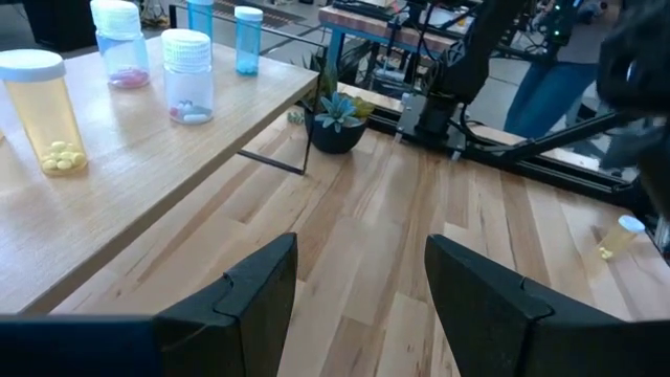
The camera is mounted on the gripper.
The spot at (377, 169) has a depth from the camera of 54.2 centimeters.
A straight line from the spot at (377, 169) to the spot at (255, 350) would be 48.9 centimeters long.
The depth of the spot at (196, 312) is 5.8 centimeters.
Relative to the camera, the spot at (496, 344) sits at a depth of 7.0 centimeters.
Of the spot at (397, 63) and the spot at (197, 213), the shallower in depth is the spot at (197, 213).
